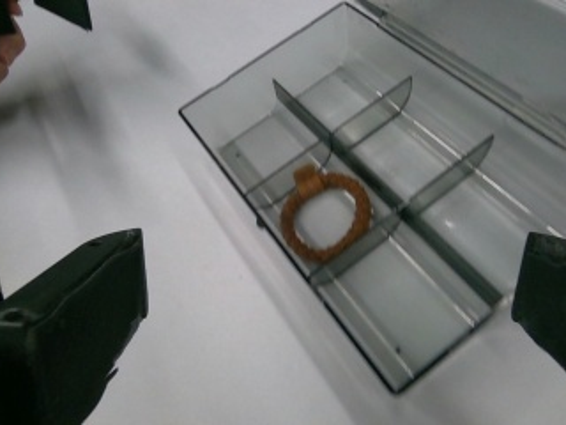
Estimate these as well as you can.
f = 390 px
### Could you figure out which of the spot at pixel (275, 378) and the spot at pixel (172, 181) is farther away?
spot at pixel (172, 181)

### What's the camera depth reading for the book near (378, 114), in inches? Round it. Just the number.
No book in view.

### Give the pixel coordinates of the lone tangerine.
Not in this picture.

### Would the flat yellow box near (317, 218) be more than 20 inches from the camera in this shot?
No flat yellow box in this image.

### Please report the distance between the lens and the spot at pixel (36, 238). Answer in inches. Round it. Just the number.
10

